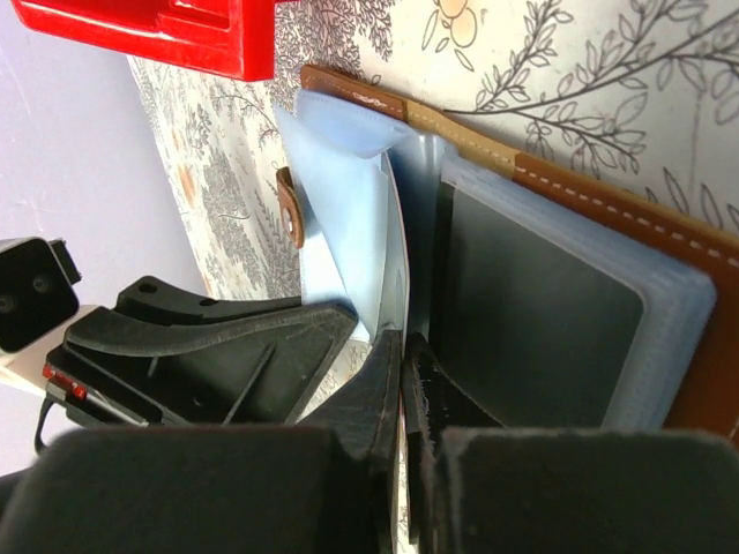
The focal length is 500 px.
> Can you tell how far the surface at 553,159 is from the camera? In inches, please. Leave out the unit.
3.8
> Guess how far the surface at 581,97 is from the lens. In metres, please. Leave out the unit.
0.086
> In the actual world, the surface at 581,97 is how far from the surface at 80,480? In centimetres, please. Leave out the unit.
9.0
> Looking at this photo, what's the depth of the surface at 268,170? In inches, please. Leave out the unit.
10.2
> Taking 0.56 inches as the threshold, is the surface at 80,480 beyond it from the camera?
Yes.
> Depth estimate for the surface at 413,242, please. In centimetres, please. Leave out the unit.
14.3
